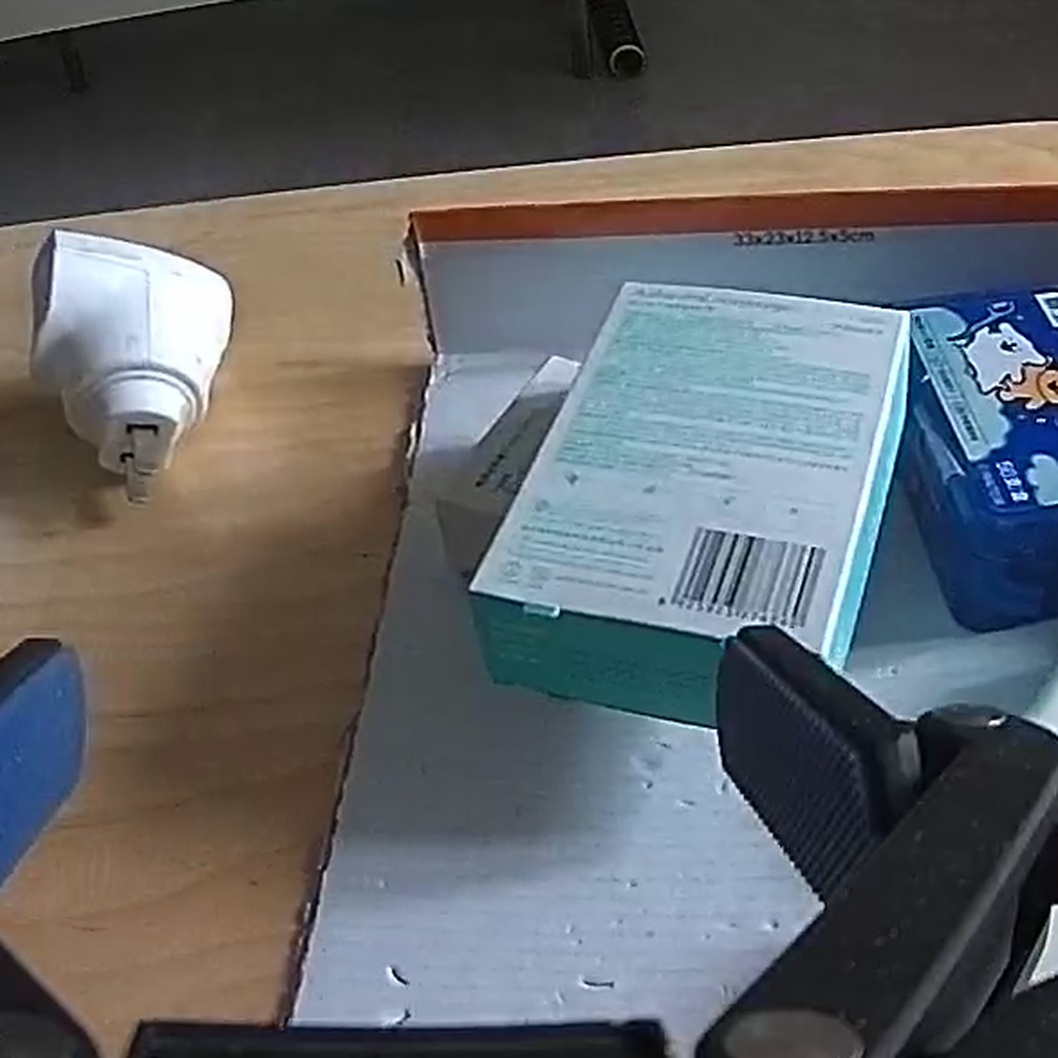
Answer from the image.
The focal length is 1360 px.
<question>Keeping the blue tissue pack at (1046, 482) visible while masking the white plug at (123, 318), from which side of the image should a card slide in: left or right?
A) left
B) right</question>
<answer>A</answer>
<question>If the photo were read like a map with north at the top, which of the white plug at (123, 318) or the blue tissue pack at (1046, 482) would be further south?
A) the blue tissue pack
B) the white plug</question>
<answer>A</answer>
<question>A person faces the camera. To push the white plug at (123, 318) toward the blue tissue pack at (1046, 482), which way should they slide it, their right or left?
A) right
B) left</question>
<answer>B</answer>
